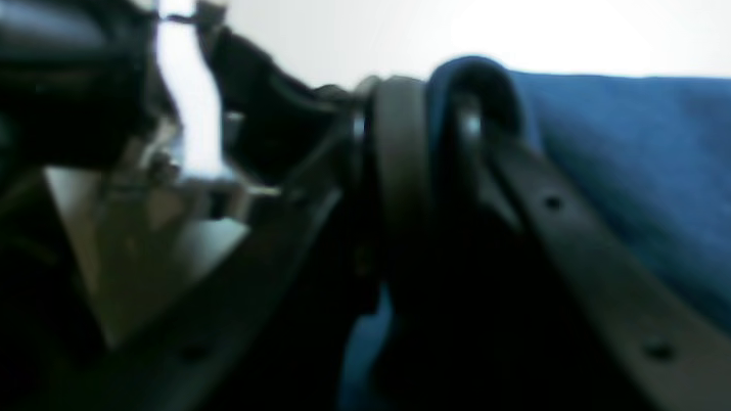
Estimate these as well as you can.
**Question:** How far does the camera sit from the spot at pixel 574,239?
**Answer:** The camera is 0.073 metres from the spot at pixel 574,239.

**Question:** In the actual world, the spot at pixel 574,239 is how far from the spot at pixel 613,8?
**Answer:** 0.250 metres

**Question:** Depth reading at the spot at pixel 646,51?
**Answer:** I'd say 0.262 metres.

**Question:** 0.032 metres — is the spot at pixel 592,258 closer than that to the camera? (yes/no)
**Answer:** no

